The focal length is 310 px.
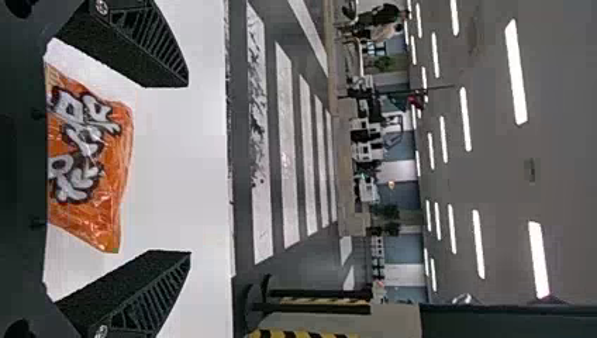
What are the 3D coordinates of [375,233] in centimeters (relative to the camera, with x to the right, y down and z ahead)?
(343.2, 312.9, 1460.1)

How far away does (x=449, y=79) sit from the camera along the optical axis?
23.438 ft

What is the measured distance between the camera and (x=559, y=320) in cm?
124.2

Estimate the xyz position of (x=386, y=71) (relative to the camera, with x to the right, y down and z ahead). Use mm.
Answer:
(4030, -4684, 14794)

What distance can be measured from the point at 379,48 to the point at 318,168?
39.134 feet

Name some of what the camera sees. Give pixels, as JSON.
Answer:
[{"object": "orange bag", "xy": [96, 162]}]

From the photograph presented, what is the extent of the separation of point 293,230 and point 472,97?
430.1 centimetres

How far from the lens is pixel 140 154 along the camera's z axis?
0.406 meters

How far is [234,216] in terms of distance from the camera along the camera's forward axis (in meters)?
2.189

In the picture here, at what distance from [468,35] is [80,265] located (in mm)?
6650

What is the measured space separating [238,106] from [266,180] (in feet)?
2.524

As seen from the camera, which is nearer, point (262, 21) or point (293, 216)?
point (262, 21)

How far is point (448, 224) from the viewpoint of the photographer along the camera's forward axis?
8354mm

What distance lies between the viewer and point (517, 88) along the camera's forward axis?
12.025 ft

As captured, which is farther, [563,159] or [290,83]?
[290,83]

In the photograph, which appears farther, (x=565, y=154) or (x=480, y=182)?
(x=480, y=182)

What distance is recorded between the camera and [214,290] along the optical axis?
1.794 feet

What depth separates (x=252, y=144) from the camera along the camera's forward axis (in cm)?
258.9
